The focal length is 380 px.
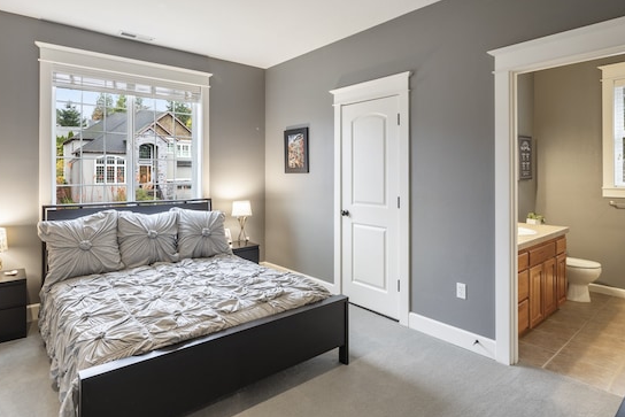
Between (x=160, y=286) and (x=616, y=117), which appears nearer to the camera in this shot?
(x=160, y=286)

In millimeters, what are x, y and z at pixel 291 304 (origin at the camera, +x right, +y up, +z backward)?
(-142, -631, -2510)

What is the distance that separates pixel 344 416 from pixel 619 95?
440 centimetres

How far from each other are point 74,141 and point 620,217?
5730mm

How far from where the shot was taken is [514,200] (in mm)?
2789

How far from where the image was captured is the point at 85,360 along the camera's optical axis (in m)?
1.77

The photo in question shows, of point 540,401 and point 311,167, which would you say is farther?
point 311,167

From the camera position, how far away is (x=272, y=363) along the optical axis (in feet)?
7.63

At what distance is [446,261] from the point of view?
3173mm

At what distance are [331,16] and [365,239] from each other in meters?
2.10

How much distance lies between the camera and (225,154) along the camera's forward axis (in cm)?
471

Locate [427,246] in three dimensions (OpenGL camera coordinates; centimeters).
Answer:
(97, -32, -330)

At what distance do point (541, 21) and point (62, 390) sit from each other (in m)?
3.61

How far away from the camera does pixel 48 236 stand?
3.01 meters

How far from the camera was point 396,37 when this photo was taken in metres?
3.45

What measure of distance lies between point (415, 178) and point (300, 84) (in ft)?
6.44

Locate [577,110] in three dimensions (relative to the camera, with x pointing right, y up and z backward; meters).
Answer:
(2.99, 1.11, -4.49)

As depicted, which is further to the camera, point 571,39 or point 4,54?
point 4,54

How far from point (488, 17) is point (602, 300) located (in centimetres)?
325

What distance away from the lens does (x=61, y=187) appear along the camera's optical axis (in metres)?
3.65

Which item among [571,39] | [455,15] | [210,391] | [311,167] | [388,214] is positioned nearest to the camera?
[210,391]

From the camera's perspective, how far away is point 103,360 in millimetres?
1765

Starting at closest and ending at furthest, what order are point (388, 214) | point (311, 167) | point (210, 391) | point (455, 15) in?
point (210, 391)
point (455, 15)
point (388, 214)
point (311, 167)
